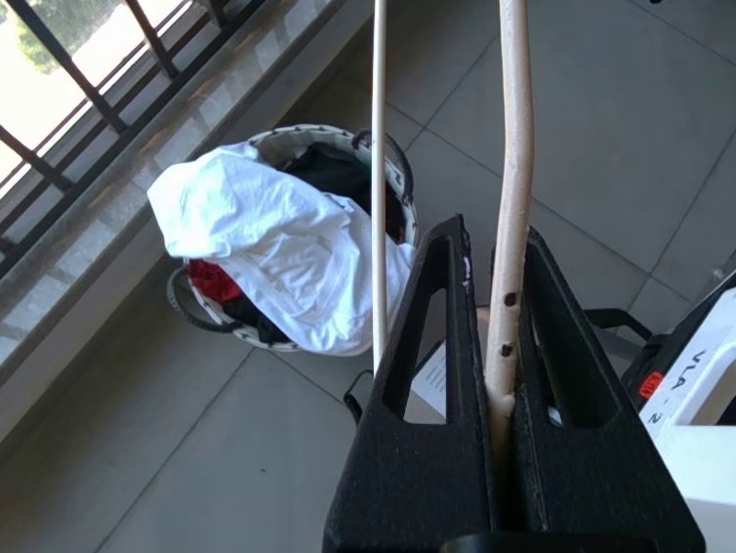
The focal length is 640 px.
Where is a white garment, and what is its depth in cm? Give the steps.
Location: (247, 219)
Edges: (243, 290), (315, 188)
Size in the image = sqrt((315 - 243)**2 + (290 - 188)**2) = 125 px
True size ~ 19.2 cm
Depth = focal length * true size / size in the image = 640 * 19.2 / 125 = 98.3 cm
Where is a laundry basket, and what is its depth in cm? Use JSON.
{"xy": [281, 144], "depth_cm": 105.3}
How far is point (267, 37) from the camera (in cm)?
116.6
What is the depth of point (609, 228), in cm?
141.2
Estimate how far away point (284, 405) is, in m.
1.260
